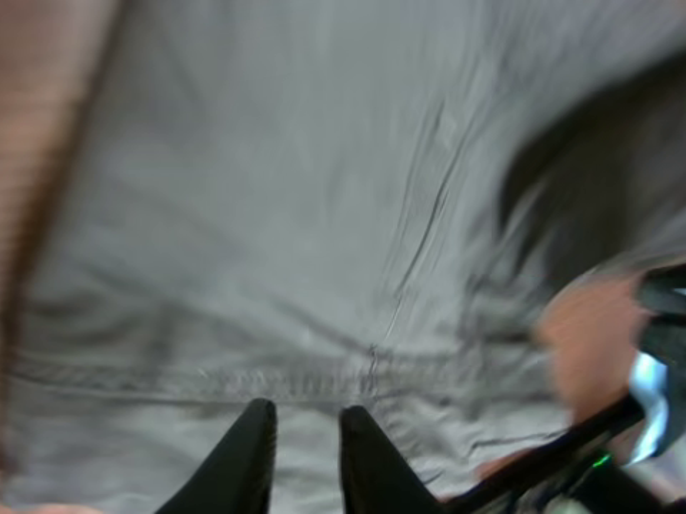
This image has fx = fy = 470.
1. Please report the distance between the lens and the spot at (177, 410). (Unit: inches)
8.1 in.
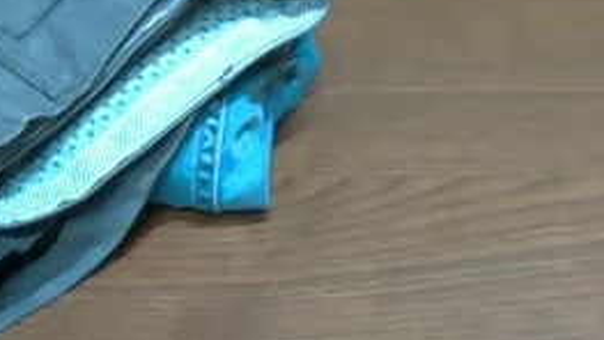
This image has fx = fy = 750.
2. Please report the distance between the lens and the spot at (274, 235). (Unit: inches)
14.6 in.
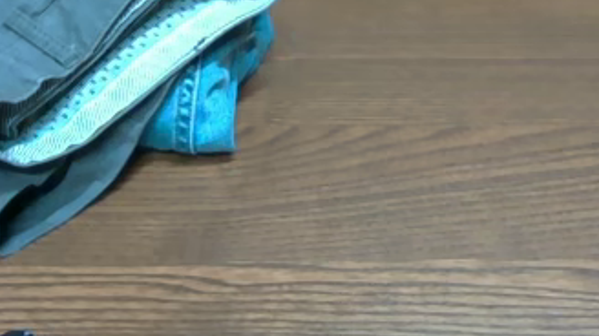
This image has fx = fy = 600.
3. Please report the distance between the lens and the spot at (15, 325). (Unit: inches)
11.3 in.
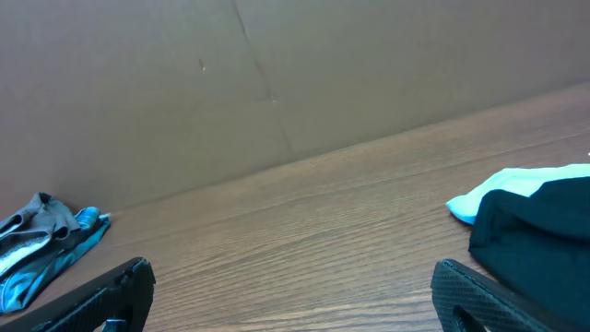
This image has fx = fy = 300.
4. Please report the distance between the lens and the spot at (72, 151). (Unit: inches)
26.4 in.
